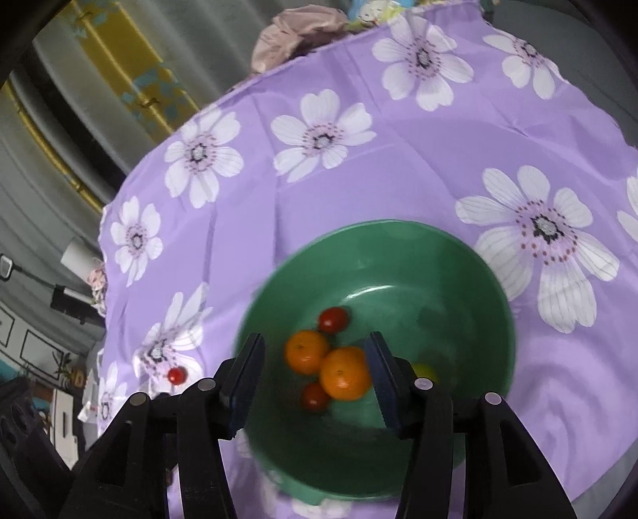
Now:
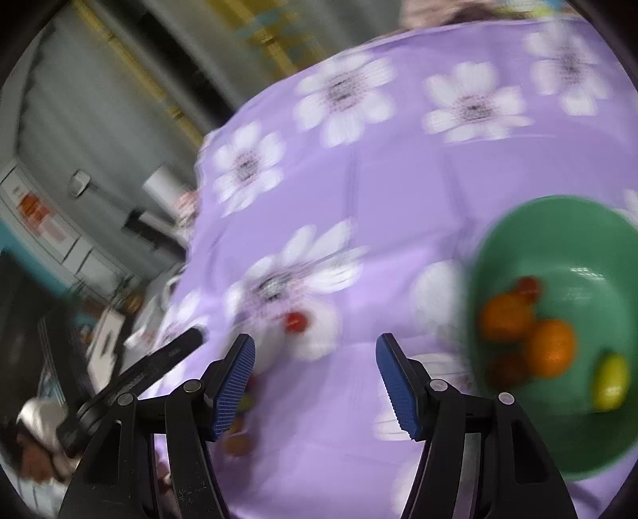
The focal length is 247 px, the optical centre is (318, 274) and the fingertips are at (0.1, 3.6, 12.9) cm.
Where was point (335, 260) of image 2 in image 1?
[193, 321]
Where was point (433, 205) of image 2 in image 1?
[260, 256]
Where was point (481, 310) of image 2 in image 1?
[283, 348]
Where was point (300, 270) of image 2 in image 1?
[172, 334]
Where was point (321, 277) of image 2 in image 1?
[183, 338]
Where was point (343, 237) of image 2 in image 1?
[200, 299]
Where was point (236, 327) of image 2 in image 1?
[141, 387]
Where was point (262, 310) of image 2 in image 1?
[155, 370]
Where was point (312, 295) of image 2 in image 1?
[181, 353]
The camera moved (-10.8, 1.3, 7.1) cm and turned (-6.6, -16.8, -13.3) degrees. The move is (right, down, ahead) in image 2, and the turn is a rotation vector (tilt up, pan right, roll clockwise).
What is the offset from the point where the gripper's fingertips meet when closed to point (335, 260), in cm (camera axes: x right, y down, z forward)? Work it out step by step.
Same point in image 1: (193, 321)
Lens distortion: too large to triangulate
Estimated depth ≈ 29.3 cm
Right of the camera = (x - centre x) × depth / focal length = (335 - 318) × 29.3 / 247 = 2.0 cm
Down from the camera = (y - centre y) × depth / focal length = (260 - 274) × 29.3 / 247 = -1.7 cm
From the fingertips = (right, down, depth) - fingertips = (2.0, -1.7, 29.3) - (0.1, 3.6, 12.9) = (1.9, -5.3, 16.4) cm
Would closing now pinch that exact spot? no
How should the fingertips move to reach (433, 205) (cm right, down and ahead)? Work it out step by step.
Same point in image 1: (260, 256)
Lens distortion: too large to triangulate
Estimated depth ≈ 27.0 cm
Right of the camera ≈ 14.0 cm
Down from the camera ≈ -8.4 cm
From the fingertips = (right, down, depth) - fingertips = (14.0, -8.4, 27.0) - (0.1, 3.6, 12.9) = (13.9, -12.0, 14.1) cm
Would closing now pinch that exact spot? no
